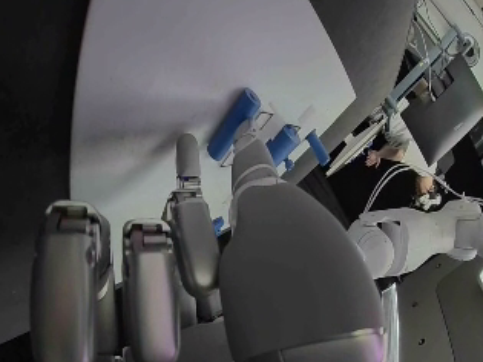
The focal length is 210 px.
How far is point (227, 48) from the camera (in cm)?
9.4
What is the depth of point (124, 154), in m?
0.109
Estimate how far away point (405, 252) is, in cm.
30.2
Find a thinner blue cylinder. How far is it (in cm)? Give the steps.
Position in the image: (247, 105)
Opposite edges: (211, 155), (255, 94)
Span in pixels = √((255 - 211)² + (155 - 94)²) = 75 px
True span ≈ 4.8 cm
Distance = focal length · true span / span in pixels = 210 · 4.8 / 75 = 13.4 cm
